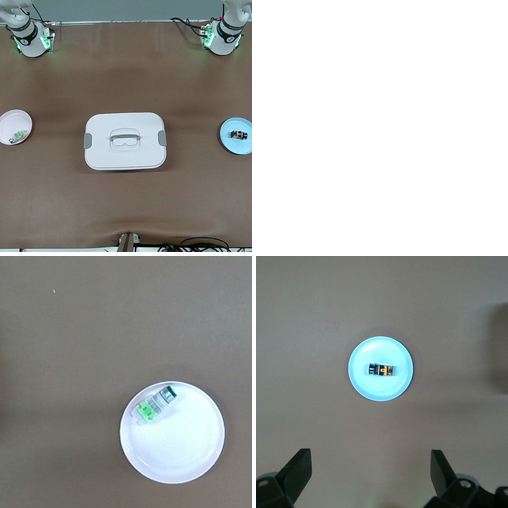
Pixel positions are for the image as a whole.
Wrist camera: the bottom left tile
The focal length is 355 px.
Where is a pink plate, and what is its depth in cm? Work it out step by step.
Location: (179, 453)
Opposite edges: (120, 432), (225, 432)
Size in pixels = 225 - 120 = 105 px
Physical size ≈ 18.6 cm
Depth = focal length * physical size / size in pixels = 355 * 18.6 / 105 = 62.9 cm
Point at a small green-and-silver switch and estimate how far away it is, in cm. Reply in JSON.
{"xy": [154, 404], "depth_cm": 60.6}
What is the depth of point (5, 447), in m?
0.657
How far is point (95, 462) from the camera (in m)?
0.655
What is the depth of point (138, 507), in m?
0.665
